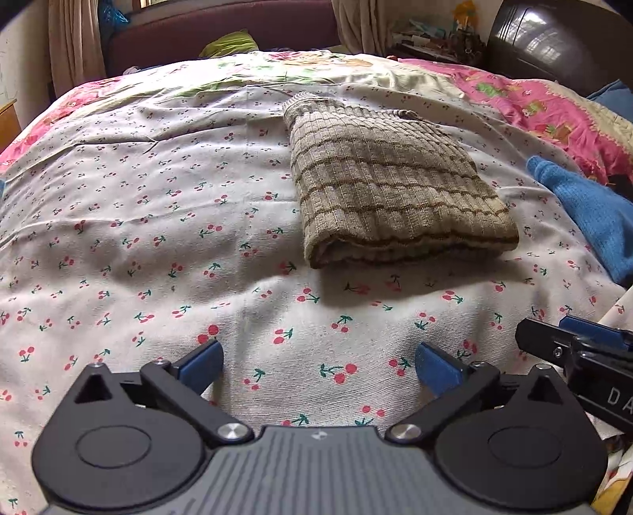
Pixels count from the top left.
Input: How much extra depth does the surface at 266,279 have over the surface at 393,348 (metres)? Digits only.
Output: 0.061
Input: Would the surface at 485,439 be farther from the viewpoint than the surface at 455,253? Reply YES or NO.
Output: NO.
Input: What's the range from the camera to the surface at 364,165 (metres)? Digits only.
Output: 0.229
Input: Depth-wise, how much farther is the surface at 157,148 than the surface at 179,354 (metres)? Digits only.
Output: 0.197
